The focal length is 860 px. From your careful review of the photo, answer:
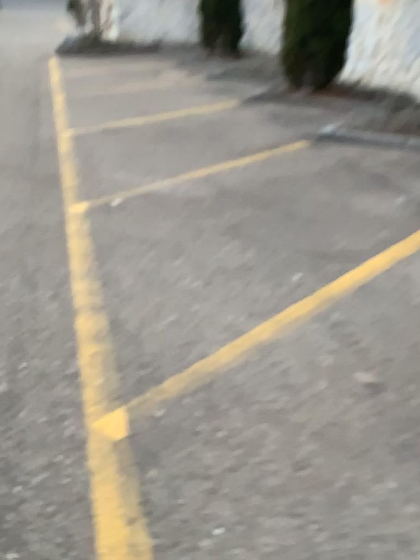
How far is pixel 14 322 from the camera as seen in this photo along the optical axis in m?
4.02

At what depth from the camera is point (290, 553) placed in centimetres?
251

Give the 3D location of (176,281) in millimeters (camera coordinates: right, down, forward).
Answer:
(-178, 8, 4595)

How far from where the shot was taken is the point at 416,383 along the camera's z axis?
355 centimetres

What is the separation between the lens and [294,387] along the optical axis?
3503 millimetres

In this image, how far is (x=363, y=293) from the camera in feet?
14.5

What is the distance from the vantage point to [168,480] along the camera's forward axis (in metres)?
2.84

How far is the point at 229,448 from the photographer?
3027 millimetres

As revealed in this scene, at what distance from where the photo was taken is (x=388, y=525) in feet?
8.70

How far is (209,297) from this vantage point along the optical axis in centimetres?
439

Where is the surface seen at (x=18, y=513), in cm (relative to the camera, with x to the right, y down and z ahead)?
(-57, 69, 265)

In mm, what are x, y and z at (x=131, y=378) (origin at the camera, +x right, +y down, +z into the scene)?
(-315, 396, 3522)
